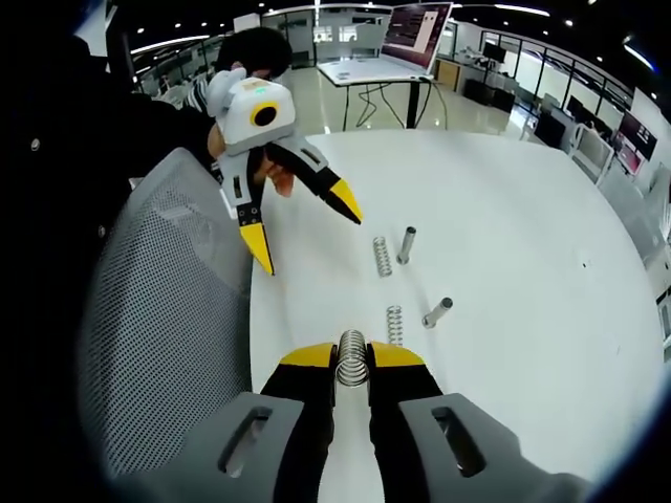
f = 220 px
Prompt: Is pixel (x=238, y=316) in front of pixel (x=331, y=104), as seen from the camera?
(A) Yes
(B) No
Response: A

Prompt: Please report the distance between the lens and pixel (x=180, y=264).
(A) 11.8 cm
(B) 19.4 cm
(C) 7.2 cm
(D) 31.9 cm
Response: B

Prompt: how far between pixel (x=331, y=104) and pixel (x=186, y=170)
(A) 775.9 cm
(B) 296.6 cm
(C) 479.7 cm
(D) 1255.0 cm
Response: B

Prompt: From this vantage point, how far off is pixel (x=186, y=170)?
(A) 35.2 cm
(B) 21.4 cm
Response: B

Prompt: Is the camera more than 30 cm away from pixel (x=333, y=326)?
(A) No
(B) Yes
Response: A

